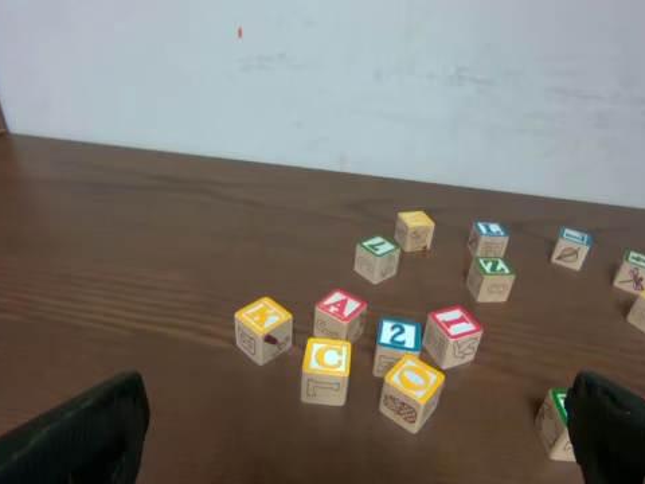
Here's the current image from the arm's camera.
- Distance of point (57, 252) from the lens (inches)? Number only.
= 16.4
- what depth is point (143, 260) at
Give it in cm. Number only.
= 41.3
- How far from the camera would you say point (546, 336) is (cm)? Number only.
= 35.1
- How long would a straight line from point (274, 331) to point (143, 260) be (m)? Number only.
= 0.177
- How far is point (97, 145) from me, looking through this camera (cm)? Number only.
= 64.7
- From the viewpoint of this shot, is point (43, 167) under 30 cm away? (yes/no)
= No
